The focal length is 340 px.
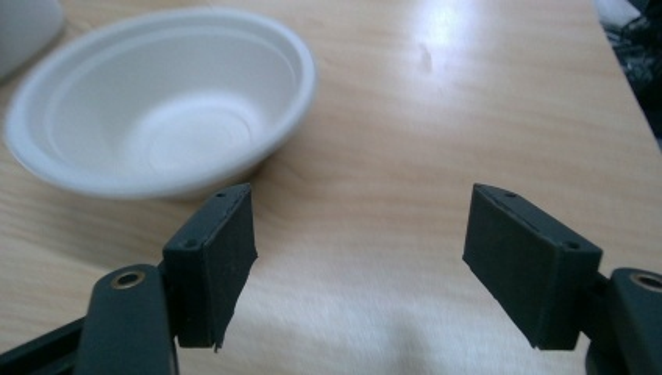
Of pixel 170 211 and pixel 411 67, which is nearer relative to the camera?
pixel 170 211

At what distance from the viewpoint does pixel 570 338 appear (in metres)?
0.068

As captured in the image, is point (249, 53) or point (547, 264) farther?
point (249, 53)

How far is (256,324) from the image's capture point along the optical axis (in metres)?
0.136

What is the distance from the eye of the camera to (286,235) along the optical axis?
16.1 centimetres

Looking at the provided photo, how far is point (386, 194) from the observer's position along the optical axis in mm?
175

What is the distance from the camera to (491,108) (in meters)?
0.217

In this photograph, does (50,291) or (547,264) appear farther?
(50,291)

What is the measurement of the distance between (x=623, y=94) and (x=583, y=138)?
62 millimetres

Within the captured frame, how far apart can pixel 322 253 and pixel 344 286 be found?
1.8 centimetres

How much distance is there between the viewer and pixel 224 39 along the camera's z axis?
20.1 cm

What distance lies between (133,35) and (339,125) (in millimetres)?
130

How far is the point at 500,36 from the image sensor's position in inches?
10.63

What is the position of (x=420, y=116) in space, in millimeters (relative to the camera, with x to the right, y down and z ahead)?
(56, -44, 211)

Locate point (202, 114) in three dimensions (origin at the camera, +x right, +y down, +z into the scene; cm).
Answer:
(-7.9, -4.4, 20.9)

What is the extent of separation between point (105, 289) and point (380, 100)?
0.623 ft

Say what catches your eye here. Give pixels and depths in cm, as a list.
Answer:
- bowl [160, 100]: 20.8 cm

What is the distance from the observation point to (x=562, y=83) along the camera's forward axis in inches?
9.19
